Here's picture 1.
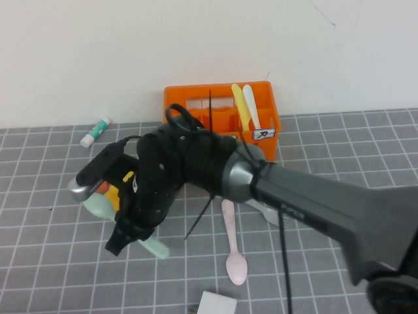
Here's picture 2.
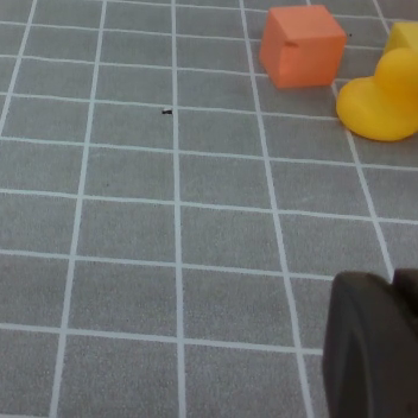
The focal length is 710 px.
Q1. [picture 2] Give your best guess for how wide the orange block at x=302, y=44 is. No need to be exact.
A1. 0.05 m

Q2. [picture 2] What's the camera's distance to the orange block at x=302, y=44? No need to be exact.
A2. 0.42 m

